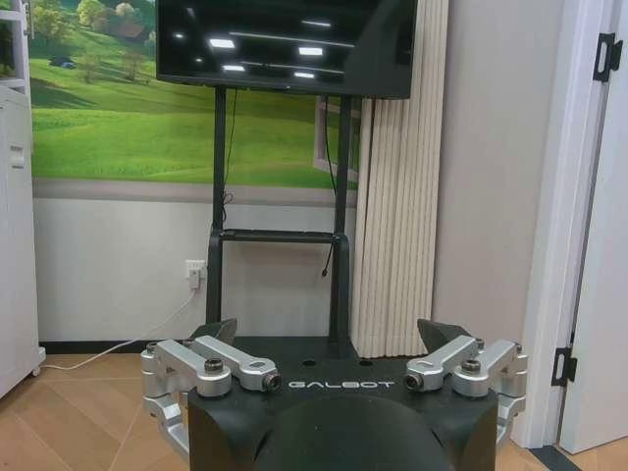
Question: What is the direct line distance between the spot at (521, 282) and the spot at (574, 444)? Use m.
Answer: 0.51 m.

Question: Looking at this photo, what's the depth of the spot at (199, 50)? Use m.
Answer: 1.38 m.

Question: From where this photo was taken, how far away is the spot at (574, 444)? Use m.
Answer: 1.17 m.

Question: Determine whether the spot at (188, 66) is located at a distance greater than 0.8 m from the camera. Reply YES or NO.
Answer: YES.

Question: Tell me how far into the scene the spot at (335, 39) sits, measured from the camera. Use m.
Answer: 1.44 m.

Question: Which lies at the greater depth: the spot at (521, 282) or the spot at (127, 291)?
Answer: The spot at (127, 291).

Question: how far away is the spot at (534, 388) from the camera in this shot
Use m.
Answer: 1.13 m.

